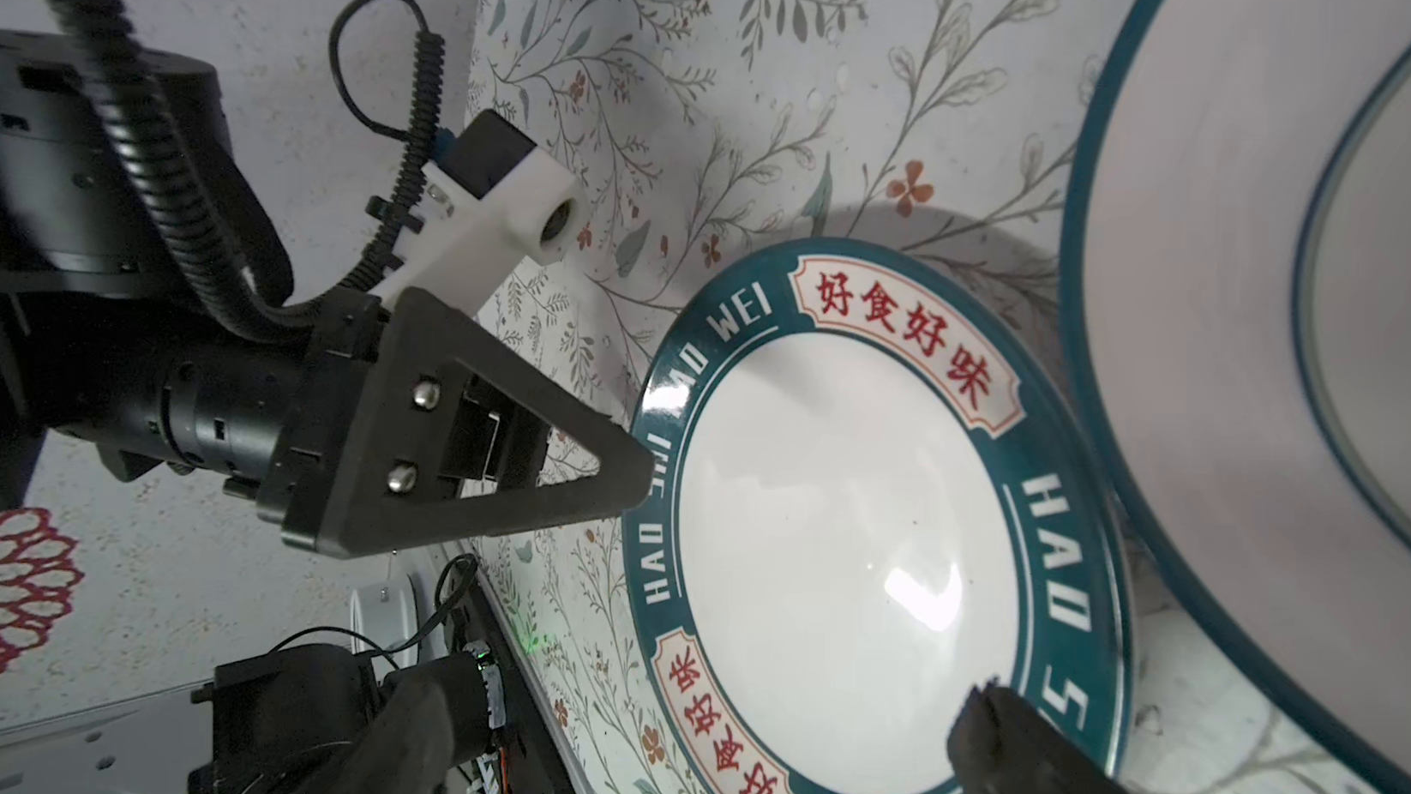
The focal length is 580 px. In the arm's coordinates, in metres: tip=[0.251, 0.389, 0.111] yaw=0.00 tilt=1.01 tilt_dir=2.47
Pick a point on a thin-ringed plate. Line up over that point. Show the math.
Thin-ringed plate: pixel (1299, 254)
Where the gripper would land: (970, 618)
Offset right in the image ≈ 0.065 m
Offset up in the image ≈ 0.074 m
Image right, in the arm's axes = (cos(yaw), sin(yaw)) = (cos(0.00), sin(0.00)) = (1.000, 0.000)
Image up, in the arm's axes = (-sin(yaw), cos(yaw)) = (0.000, 1.000)
Move = offset right * image right + offset up * image up = 0.065 * (1.000, 0.000) + 0.074 * (0.000, 1.000) = (0.065, 0.074) m
Goal = tip + move = (0.251, 0.389) + (0.065, 0.074) = (0.316, 0.463) m
Distance to move = sqrt(0.065^2 + 0.074^2) = 0.098 m
Already lined up (within 0.02 m)? 0.098 >= 0.02, so no
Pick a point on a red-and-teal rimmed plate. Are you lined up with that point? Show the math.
Red-and-teal rimmed plate: pixel (871, 544)
Where the gripper would land: (970, 618)
Offset right in the image ≈ -0.030 m
Offset up in the image ≈ 0.014 m
Image right, in the arm's axes = (cos(yaw), sin(yaw)) = (cos(0.00), sin(0.00)) = (1.000, 0.000)
Image up, in the arm's axes = (-sin(yaw), cos(yaw)) = (0.000, 1.000)
Move = offset right * image right + offset up * image up = -0.030 * (1.000, 0.000) + 0.014 * (0.000, 1.000) = (-0.030, 0.014) m
Goal = tip + move = (0.251, 0.389) + (-0.030, 0.014) = (0.221, 0.403) m
Distance to move = sqrt((-0.030)^2 + 0.014^2) = 0.033 m
Lined up (within 0.02 m)? 0.033 >= 0.02, so no
